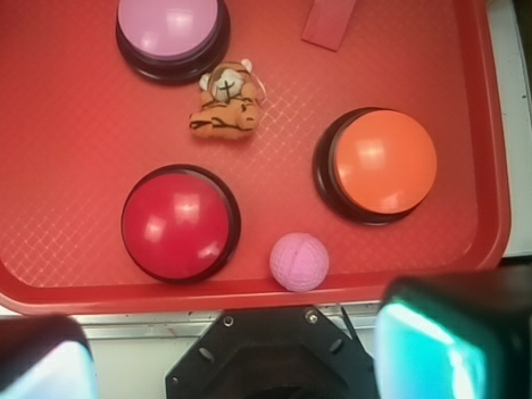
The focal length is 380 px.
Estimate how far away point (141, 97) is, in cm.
27.9
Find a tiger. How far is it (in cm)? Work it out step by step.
Position in the image: (230, 106)
Opposite edges: (227, 63), (227, 139)
Size in pixels = 139 - 63 = 76 px
Physical size: about 5.3 cm
Depth = focal length * physical size / size in pixels = 380 * 5.3 / 76 = 26.5 cm
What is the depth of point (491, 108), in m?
0.272
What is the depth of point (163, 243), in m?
0.240
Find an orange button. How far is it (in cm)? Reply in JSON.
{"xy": [380, 161], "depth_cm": 24.3}
